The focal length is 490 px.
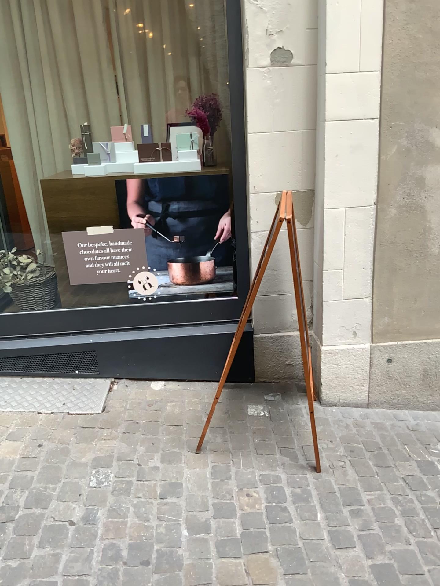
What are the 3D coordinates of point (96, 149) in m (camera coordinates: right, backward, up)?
(-0.73, -2.89, 0.82)

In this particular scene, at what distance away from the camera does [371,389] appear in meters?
2.69

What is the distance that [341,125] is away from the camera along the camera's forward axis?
2.27 metres

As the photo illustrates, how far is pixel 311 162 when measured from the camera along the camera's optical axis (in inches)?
97.4

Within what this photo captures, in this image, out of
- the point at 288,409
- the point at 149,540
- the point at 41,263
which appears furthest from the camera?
the point at 41,263

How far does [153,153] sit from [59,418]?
1.54m

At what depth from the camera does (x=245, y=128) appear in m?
2.42

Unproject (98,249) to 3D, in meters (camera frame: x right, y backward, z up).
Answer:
(-0.65, -2.64, 0.20)

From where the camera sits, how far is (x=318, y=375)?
2627 mm

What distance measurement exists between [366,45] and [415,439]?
74.8 inches

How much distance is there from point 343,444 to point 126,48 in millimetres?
2515

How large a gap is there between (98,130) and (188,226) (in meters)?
1.00

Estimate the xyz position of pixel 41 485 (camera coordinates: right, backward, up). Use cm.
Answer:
(-73, -201, -82)

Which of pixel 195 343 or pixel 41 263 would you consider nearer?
pixel 195 343

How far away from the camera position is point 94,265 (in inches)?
105

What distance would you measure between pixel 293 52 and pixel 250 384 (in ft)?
5.83

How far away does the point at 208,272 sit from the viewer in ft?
8.91

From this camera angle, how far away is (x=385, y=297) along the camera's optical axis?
2.54 m

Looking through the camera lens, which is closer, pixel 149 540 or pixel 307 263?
pixel 149 540

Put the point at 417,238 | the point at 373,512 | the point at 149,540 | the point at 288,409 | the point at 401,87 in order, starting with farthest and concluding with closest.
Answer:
the point at 288,409 → the point at 417,238 → the point at 401,87 → the point at 373,512 → the point at 149,540

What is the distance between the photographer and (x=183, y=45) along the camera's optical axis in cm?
288

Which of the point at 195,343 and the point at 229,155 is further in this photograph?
the point at 195,343

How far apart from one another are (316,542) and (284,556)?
0.15 meters
